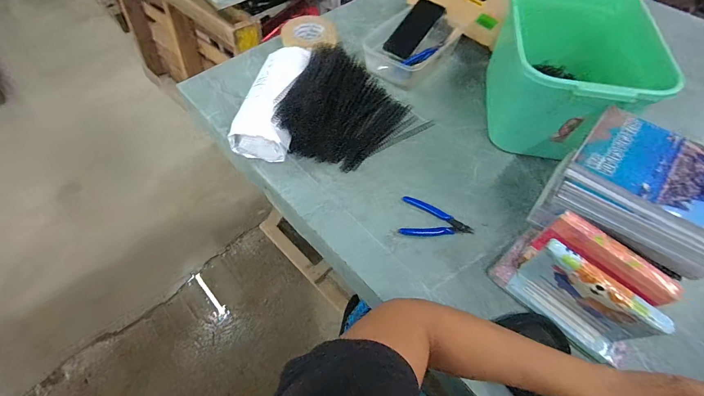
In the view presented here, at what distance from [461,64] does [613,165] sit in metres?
0.46

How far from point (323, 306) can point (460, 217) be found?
34.73 inches

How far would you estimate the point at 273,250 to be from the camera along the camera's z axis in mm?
1451

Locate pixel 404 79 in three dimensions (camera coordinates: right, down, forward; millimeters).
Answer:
(120, -274, 755)

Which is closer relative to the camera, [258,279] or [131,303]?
[258,279]

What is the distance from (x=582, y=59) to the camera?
0.73 metres

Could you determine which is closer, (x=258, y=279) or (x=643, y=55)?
(x=643, y=55)

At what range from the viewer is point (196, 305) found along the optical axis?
4.389 feet

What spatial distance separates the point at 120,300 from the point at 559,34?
2.22m

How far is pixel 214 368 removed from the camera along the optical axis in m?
1.26

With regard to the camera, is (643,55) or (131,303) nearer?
(643,55)

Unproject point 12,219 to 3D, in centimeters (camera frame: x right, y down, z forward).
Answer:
(-182.0, 11.5, 175.2)

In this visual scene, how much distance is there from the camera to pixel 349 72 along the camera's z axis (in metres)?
0.66

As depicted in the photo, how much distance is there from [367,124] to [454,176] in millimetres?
198

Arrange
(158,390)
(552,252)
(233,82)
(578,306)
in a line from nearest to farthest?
1. (552,252)
2. (578,306)
3. (233,82)
4. (158,390)

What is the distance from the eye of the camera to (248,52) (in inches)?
31.78

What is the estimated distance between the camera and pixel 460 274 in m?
0.52

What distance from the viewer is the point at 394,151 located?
65.3cm

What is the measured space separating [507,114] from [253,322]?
1212 millimetres

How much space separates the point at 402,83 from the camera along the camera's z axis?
2.483 ft

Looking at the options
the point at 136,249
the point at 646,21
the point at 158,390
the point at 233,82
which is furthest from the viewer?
the point at 136,249

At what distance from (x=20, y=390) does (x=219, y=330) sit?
1.20 m

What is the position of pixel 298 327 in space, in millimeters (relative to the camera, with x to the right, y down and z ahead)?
(-215, 520, 1308)
